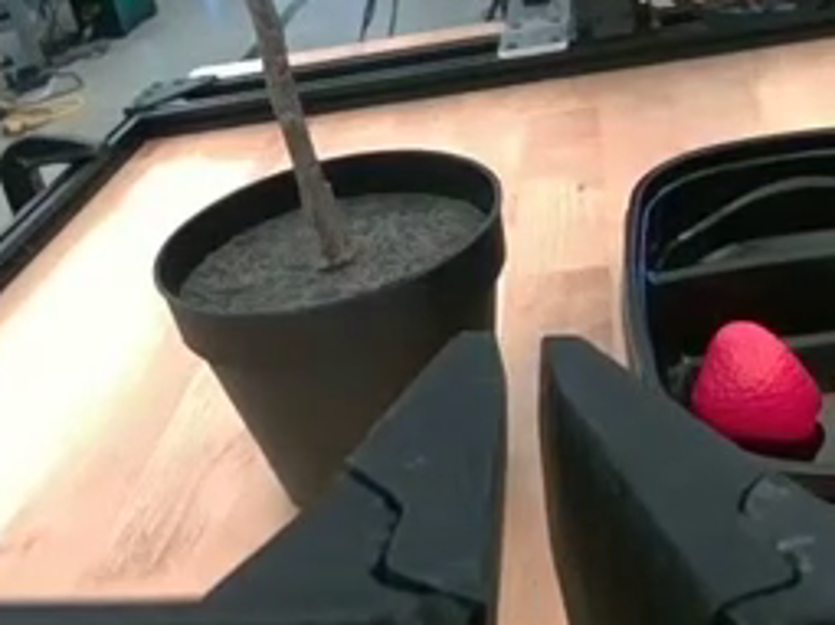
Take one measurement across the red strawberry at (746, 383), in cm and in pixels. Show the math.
Real span ≈ 3.9 cm
Edge pixels: (705, 363), (816, 418)
Span in the image = √((816 − 705)² + (418 − 363)²) = 124 px
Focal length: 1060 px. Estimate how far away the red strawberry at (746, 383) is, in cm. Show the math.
Depth = focal length × real span ÷ span in the image = 1060 × 3.9 ÷ 124 = 33.3 cm
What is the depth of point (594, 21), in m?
0.77
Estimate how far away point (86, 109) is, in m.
3.81
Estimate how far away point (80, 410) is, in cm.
48.1
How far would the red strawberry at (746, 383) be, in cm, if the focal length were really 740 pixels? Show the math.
Depth = focal length × real span ÷ span in the image = 740 × 3.9 ÷ 124 = 23.3 cm
